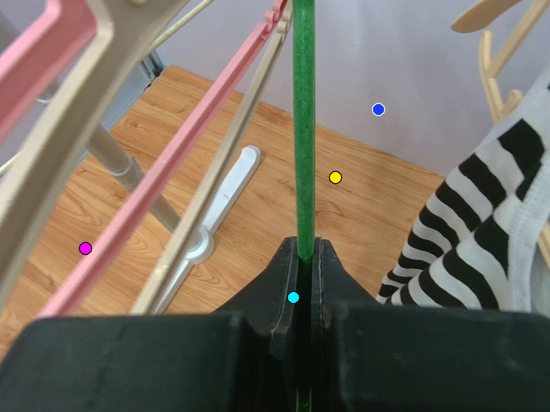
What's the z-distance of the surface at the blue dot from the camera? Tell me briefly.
54.0 cm or so.

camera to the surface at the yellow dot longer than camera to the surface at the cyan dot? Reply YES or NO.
YES

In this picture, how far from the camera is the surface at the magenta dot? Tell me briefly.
That's 61.2 cm.

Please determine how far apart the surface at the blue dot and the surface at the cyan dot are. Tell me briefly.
roughly 50.6 cm

